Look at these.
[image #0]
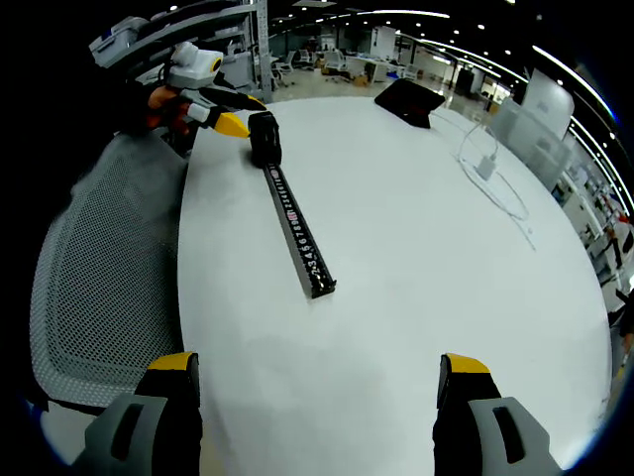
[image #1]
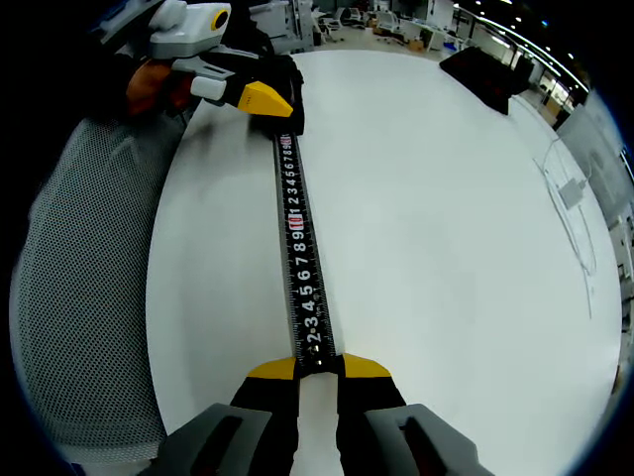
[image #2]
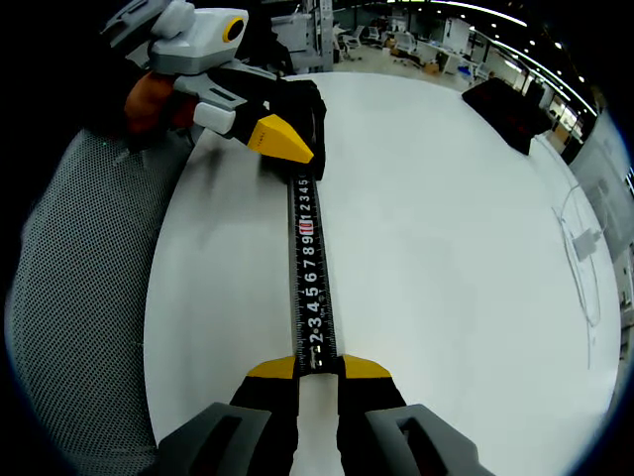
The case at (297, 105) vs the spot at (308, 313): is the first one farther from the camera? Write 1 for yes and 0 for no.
1
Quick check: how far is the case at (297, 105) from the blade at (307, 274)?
Around 14.5 cm.
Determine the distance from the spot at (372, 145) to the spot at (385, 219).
Around 11.2 cm.
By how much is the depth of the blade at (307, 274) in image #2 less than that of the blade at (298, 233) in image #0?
10.2 cm.
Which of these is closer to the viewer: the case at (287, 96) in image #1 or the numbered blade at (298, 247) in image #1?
The numbered blade.
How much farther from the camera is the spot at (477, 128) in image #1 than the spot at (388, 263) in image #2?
4.4 cm.
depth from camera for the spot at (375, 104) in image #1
Around 20.6 cm.
